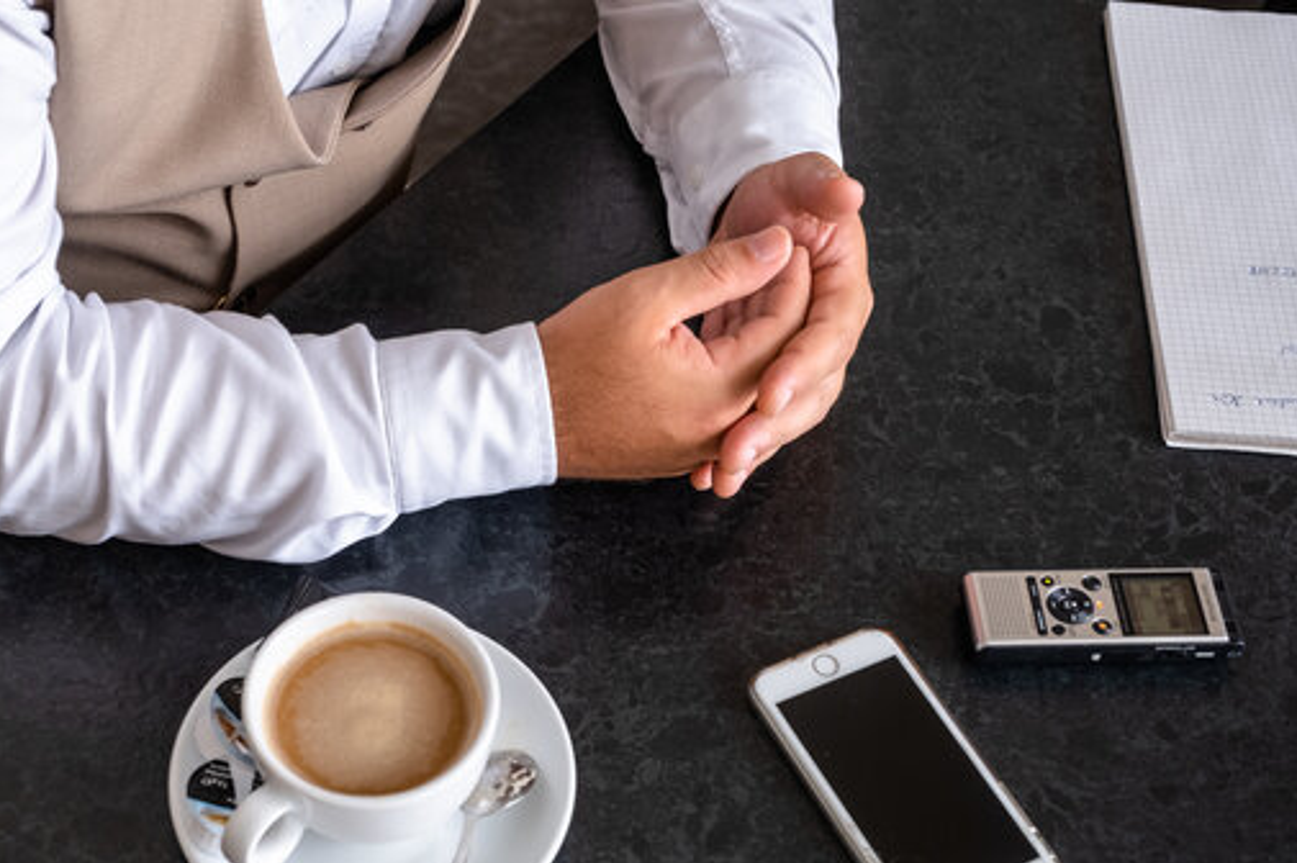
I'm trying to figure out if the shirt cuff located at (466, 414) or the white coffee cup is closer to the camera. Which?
the white coffee cup
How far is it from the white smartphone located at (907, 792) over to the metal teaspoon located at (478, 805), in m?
0.158m
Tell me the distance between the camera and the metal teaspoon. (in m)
0.754m
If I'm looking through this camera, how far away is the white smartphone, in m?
0.773m
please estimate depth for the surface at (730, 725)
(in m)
0.795m
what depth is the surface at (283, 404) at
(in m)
0.822m
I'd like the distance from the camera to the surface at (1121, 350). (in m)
0.925m
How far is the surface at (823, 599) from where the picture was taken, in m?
0.833m
